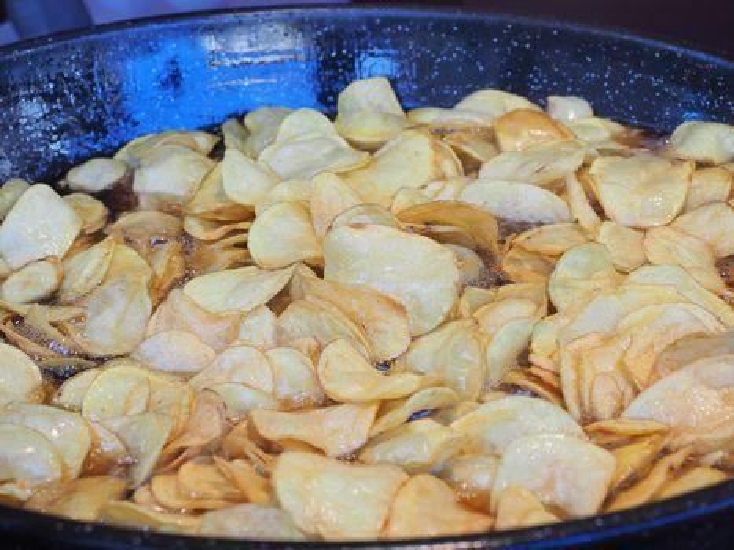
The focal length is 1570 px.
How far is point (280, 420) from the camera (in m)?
0.720
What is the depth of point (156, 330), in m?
0.812
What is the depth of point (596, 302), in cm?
79.1
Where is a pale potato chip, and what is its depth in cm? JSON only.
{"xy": [333, 494], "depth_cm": 65.8}
